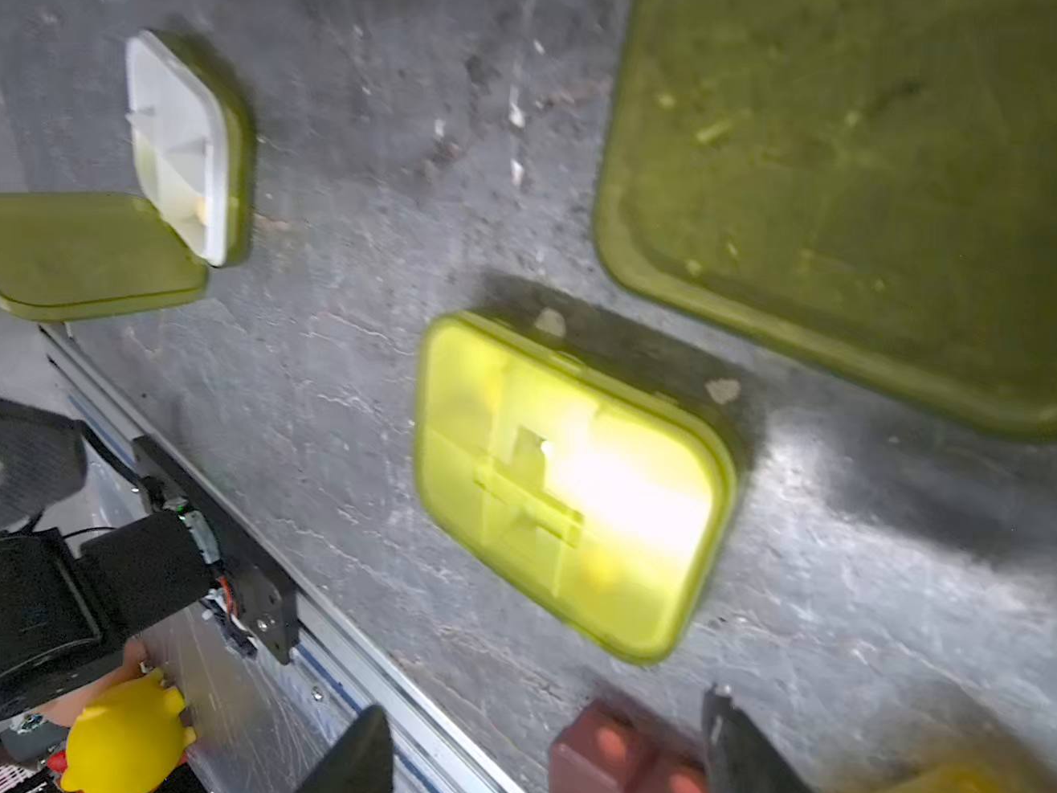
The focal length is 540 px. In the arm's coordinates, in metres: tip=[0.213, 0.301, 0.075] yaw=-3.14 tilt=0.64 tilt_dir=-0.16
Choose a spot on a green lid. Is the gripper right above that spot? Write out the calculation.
Green lid: pixel (75, 255)
Going straight down, the gripper lands at: (675, 592)
Offset right in the picture ≈ -0.245 m
Offset up in the picture ≈ 0.061 m
Picture right, in the arm's axes = (cos(yaw), sin(yaw)) = (cos(-3.14), sin(-3.14)) = (-1.000, -0.002)
Picture up, in the arm's axes = (-sin(yaw), cos(yaw)) = (0.002, -1.000)
Move = offset right * picture right + offset up * picture up = -0.245 * (-1.000, -0.002) + 0.061 * (0.002, -1.000) = (0.245, -0.061) m
New position = tip + move = (0.213, 0.301) + (0.245, -0.061) = (0.458, 0.240) m
Length of the move = sqrt(0.245^2 + (-0.061)^2) = 0.252 m
Lined up (within 0.02 m)? 0.252 >= 0.02, so no
